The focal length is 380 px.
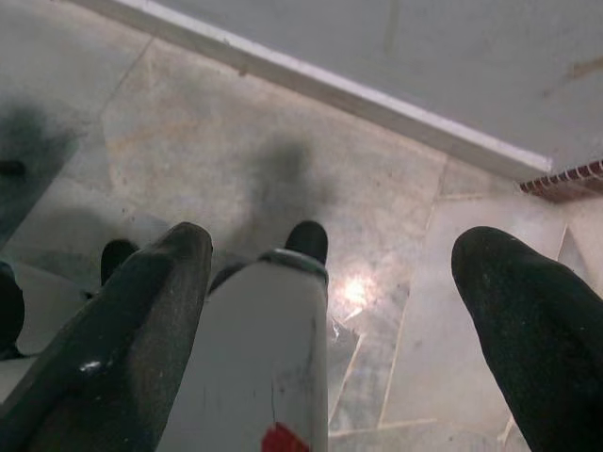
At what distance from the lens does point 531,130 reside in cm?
47.8

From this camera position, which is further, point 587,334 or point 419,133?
point 419,133

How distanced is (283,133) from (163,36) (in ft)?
0.88

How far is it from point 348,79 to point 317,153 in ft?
0.44

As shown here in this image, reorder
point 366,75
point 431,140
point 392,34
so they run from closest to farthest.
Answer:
point 392,34, point 366,75, point 431,140

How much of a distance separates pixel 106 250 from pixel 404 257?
19.44 inches

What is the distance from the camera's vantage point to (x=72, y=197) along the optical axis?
0.66m

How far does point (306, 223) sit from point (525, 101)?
34.8cm

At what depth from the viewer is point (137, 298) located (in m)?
0.06

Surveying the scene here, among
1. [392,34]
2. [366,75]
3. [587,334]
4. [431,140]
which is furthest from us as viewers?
[431,140]

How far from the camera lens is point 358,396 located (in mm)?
618

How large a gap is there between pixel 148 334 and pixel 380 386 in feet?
2.06

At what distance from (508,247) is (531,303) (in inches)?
0.71

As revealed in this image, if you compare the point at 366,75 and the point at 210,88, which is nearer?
the point at 366,75

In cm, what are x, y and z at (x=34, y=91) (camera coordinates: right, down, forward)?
(-47.9, -23.3, 68.3)

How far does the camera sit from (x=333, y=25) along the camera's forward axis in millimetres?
443

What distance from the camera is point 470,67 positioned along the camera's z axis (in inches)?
16.07

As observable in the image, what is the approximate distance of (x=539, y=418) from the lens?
68 millimetres

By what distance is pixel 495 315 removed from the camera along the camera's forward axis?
81 millimetres

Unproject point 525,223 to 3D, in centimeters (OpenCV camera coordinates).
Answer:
(36.3, 0.3, 61.9)

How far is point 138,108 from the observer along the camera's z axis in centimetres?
66.8

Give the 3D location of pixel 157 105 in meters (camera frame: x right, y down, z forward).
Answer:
(-0.251, -0.202, 0.666)
